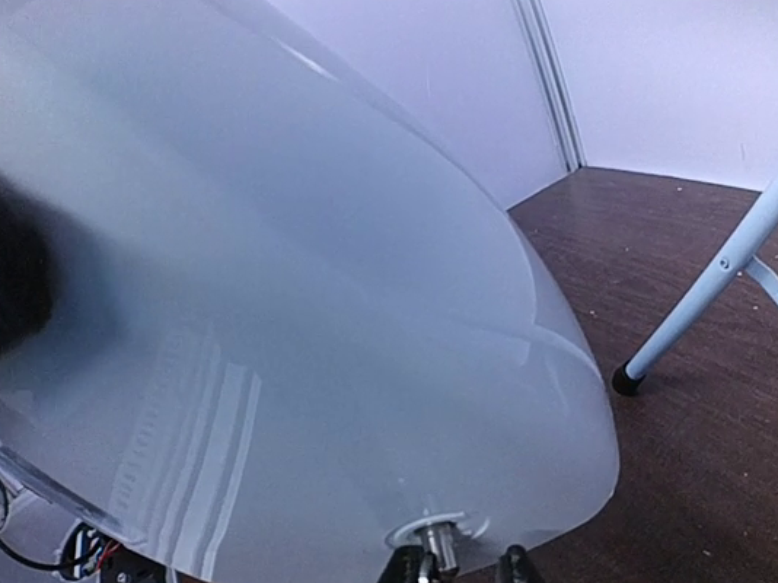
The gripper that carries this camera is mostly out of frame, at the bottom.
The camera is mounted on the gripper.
How far left or right, up or down, and forward or back must the fingertips move to reach the small metal key at pixel (442,540)?
0.1 inches to the left / 0.4 inches up / 0.0 inches back
